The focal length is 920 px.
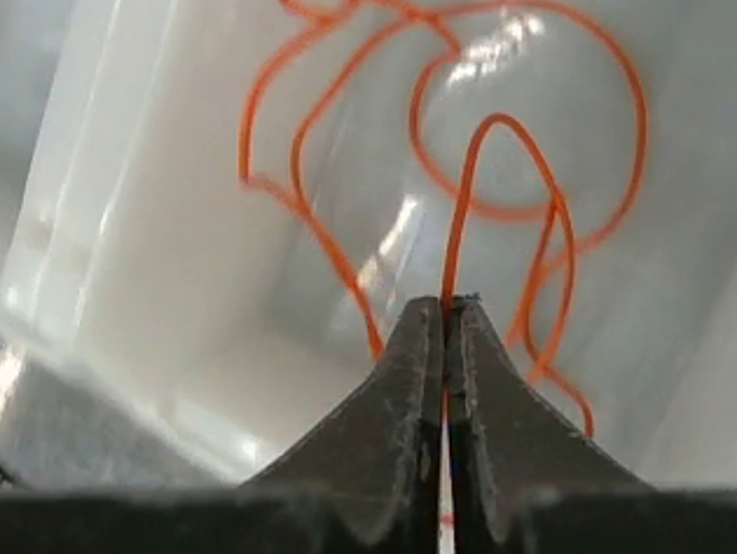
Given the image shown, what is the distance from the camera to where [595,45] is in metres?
0.195

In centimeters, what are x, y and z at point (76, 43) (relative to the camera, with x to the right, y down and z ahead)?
(-4.9, -4.0, 15.7)

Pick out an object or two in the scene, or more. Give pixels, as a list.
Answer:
- curly orange cable [464,202]

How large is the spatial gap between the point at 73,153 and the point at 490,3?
97mm

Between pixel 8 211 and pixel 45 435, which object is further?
pixel 45 435

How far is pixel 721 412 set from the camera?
12.7 centimetres

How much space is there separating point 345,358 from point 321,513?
7.83 inches

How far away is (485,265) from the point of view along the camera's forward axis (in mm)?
215

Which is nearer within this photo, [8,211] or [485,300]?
[485,300]

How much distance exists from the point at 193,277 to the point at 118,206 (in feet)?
0.114

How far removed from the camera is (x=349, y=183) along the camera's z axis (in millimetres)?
226

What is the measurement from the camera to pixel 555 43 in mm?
198

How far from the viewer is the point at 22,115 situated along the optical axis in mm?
263

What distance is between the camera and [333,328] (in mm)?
235

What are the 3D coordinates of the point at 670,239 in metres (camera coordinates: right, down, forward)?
(0.066, -0.008, 0.196)

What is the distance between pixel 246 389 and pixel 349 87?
0.074 meters

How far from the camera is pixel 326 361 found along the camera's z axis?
0.774 ft

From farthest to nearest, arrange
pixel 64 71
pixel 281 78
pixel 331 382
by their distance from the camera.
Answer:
1. pixel 331 382
2. pixel 281 78
3. pixel 64 71
